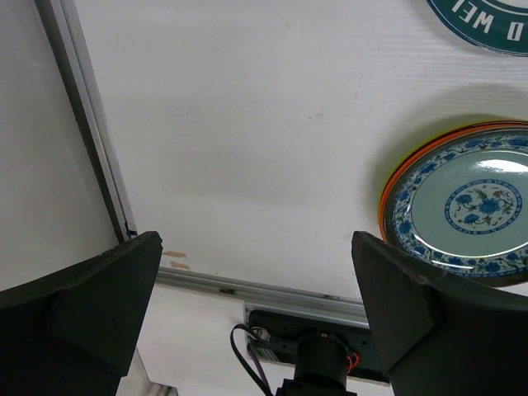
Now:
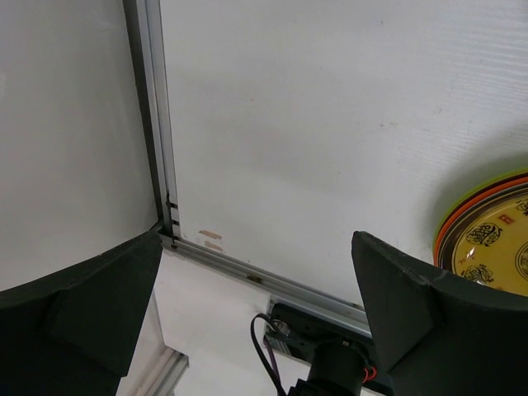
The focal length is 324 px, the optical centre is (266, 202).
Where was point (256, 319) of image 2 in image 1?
[235, 331]
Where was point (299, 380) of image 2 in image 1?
[285, 380]
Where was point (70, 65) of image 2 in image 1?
[1, 107]
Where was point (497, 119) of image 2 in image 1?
[404, 96]
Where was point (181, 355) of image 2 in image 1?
[170, 389]
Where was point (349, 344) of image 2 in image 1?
[327, 335]
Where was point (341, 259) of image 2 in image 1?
[303, 252]
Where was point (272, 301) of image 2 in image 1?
[248, 309]
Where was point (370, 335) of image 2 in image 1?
[345, 323]
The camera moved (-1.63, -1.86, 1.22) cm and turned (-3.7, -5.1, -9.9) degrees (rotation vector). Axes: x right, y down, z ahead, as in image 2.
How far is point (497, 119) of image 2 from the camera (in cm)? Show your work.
In image 1: (404, 96)
Lens distortion: small
With the camera's turn undone = (404, 96) rotated by (3.7, 5.1, 9.9) degrees = (462, 97)
Disparity in x = 462 - 497 = -35 px
Pixels from centre = 462 - 266 = 196 px
Depth = (focal length * move right - pixels from centre * move ahead) / disparity = (324 * (-1.63) - 196 * 1.22) / (-35) = (-528.12 - 239.12) / (-35) = -767.24 / (-35) = 21.9 cm
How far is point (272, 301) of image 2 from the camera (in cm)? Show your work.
In image 1: (248, 309)
Lens distortion: small
With the camera's turn undone = (248, 309) rotated by (3.7, 5.1, 9.9) degrees = (261, 284)
Disparity in y = 284 - 301 = -17 px
Pixels from centre = 284 - 202 = 82 px
Depth = (focal length * move down - pixels from centre * move ahead) / disparity = (324 * (-1.86) - 82 * 1.22) / (-17) = (-602.64 - 100.04) / (-17) = -702.68 / (-17) = 41.3 cm
